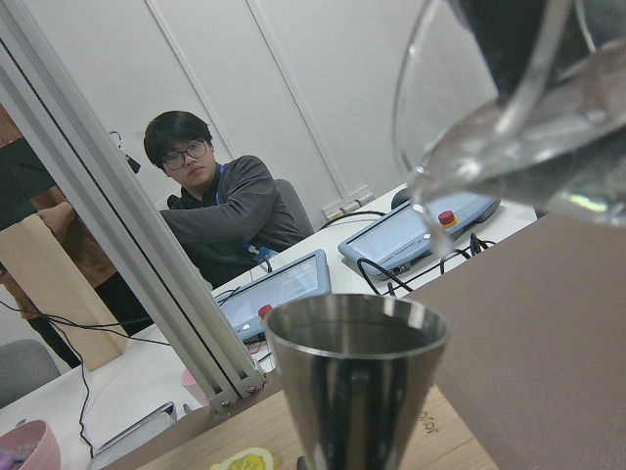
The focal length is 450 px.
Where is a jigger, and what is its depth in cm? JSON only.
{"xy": [357, 372], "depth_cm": 13.1}
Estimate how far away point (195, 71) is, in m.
2.196
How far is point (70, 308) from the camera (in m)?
1.082
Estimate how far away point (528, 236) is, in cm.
55.8
